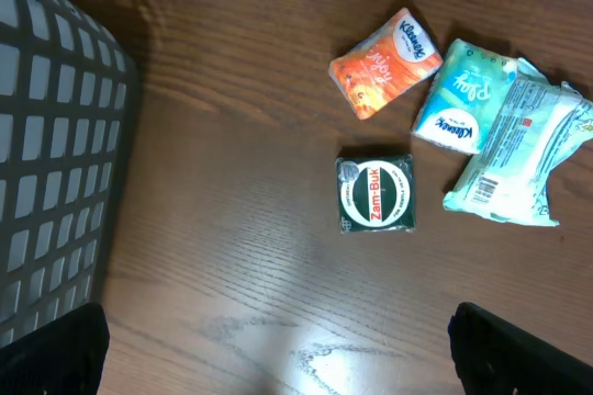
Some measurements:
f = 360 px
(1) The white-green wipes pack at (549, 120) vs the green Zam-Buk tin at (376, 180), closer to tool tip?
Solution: The green Zam-Buk tin.
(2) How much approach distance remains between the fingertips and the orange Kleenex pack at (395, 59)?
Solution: 21.6 centimetres.
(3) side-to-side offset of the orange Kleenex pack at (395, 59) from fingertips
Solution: 9.1 centimetres to the right.
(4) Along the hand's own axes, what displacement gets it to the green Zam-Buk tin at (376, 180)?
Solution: 8.2 centimetres to the right, 4.4 centimetres down and 19.9 centimetres forward.
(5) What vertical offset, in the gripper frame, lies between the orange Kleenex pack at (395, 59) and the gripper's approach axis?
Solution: 4.8 centimetres up.
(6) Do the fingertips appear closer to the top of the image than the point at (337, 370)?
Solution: Yes.
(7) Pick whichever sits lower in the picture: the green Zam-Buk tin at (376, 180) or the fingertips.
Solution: The fingertips.
